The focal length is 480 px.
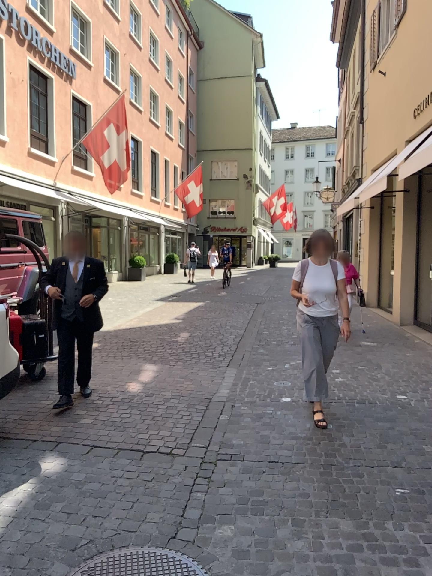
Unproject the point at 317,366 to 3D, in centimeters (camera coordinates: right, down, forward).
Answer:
(93, 75, 448)

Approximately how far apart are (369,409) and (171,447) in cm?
194

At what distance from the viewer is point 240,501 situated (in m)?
2.95

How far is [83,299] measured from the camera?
4617 mm

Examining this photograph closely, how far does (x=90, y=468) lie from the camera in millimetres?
3328

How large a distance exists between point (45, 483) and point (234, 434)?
1536 millimetres

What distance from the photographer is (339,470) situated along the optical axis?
333 cm

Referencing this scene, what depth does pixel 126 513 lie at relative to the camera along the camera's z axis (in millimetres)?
2799

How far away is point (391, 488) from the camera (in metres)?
3.07

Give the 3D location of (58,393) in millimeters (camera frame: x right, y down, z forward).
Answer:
(-1512, 1026, 4598)

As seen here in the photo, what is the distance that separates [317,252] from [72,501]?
281cm

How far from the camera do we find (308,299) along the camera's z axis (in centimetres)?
441

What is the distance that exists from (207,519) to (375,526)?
94cm

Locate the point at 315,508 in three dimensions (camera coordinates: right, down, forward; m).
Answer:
(0.58, 1.32, 2.85)

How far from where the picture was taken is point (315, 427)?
411cm

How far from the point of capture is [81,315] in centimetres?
465
